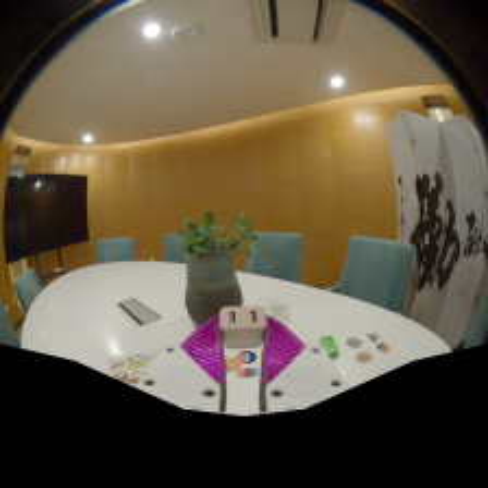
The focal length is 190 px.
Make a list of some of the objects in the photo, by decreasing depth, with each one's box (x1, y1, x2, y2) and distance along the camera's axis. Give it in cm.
- teal chair: [163, 233, 185, 264]; 180.6 cm
- teal chair: [96, 237, 135, 264]; 169.9 cm
- teal chair: [246, 233, 303, 283]; 149.2 cm
- teal chair: [335, 235, 414, 314]; 92.9 cm
- gray table socket cover: [118, 298, 161, 325]; 68.1 cm
- gray ceramic vase: [185, 251, 242, 325]; 56.4 cm
- round sticker: [235, 351, 257, 364]; 46.6 cm
- round sticker: [346, 338, 362, 349]; 45.4 cm
- round sticker: [227, 357, 240, 373]; 44.0 cm
- round sticker: [355, 353, 373, 364]; 37.6 cm

